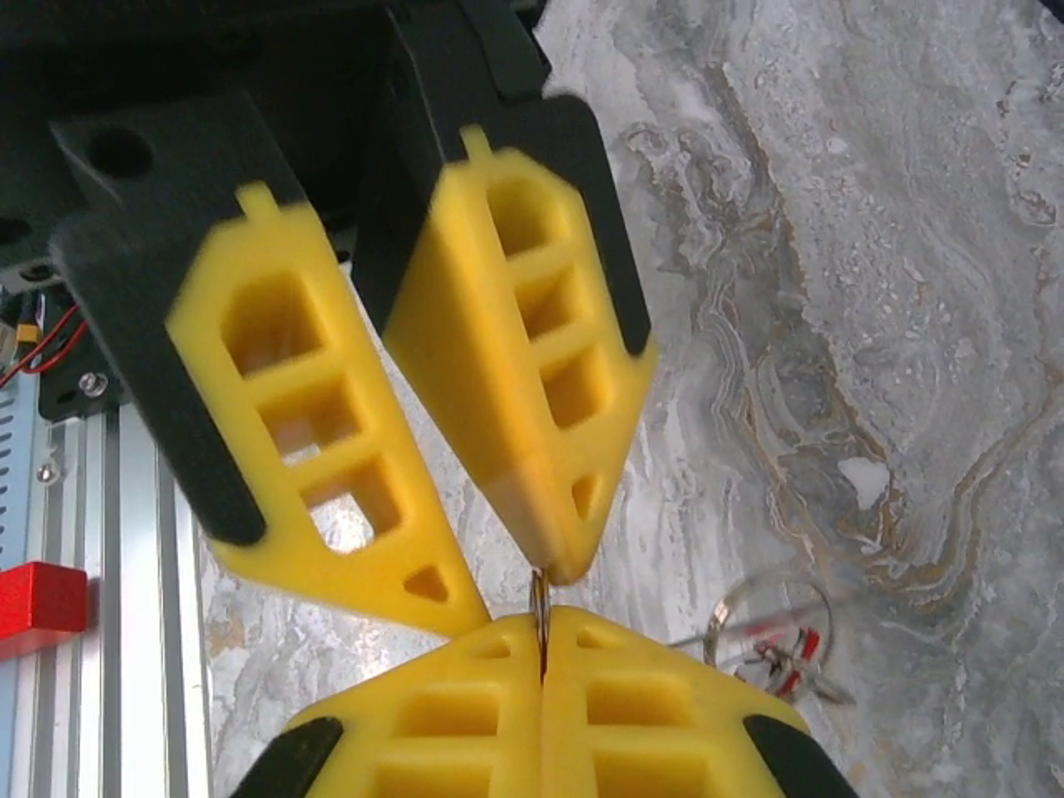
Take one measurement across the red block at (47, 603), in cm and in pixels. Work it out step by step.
Actual size ~ 3.7 cm
Opposite edges: (47, 562), (47, 645)
Apparent size = 645 - 562 = 83 px
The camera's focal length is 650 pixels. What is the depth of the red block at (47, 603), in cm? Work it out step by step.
Depth = focal length * actual size / apparent size = 650 * 3.7 / 83 = 29.0 cm
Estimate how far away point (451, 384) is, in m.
0.11
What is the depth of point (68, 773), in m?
0.27
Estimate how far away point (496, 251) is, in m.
0.09
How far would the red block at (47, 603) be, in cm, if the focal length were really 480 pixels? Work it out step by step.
Depth = focal length * actual size / apparent size = 480 * 3.7 / 83 = 21.4 cm
